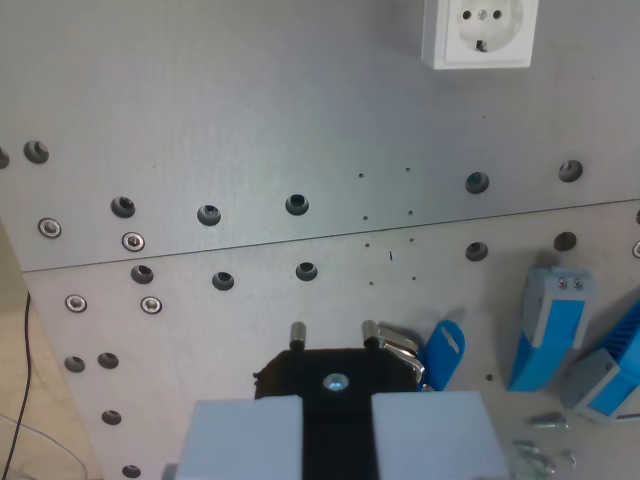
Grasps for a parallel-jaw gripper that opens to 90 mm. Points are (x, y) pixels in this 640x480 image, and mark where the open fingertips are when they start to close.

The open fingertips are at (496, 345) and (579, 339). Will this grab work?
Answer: Yes

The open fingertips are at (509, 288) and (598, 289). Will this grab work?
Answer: Yes

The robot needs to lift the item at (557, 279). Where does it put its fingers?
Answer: [[496, 314], [592, 328]]

